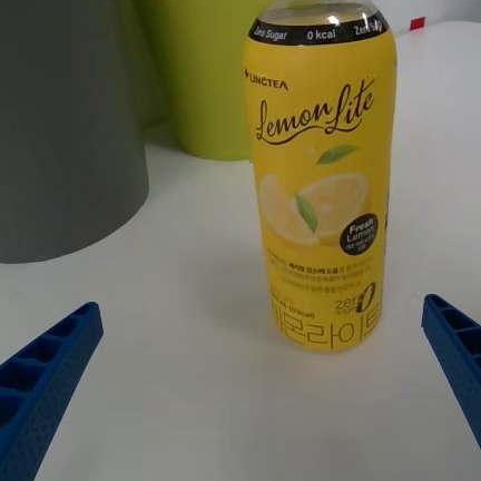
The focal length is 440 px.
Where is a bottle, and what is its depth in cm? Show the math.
Pixel: (322, 150)
Edge pixels: (247, 122), (393, 122)
Span in the image = 393 − 247 = 146 px
True span ≈ 6.0 cm
Distance = focal length × true span / span in the image = 440 × 6.0 / 146 = 18.1 cm
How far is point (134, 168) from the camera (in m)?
0.357
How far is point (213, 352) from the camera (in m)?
0.237
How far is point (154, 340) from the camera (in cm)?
24.9
